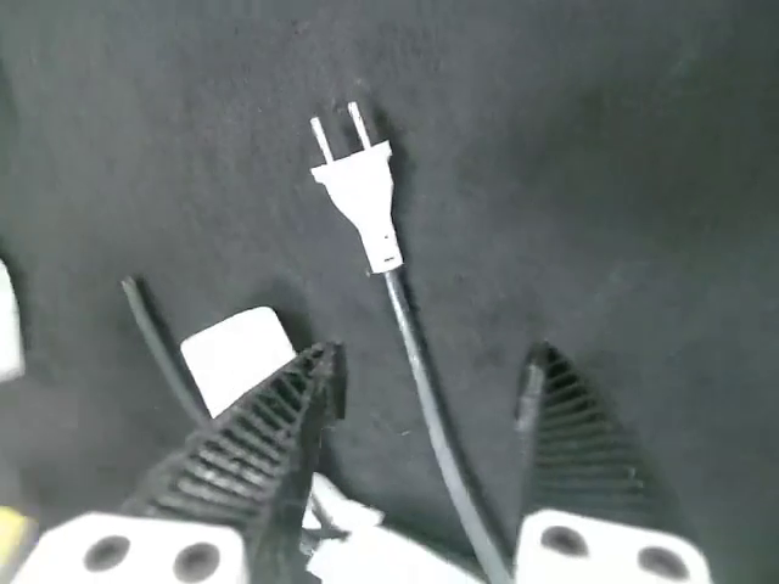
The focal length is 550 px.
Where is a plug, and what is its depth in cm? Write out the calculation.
Position in the image: (358, 179)
Endpoints: (327, 191), (392, 185)
Apparent size = √((392 - 327)² + (191 - 185)²) = 65 px
True size ≈ 2.0 cm
Distance = focal length × true size / apparent size = 550 × 2.0 / 65 = 16.9 cm
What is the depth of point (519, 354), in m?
0.170
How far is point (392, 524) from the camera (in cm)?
19.6
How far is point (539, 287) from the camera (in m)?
0.165
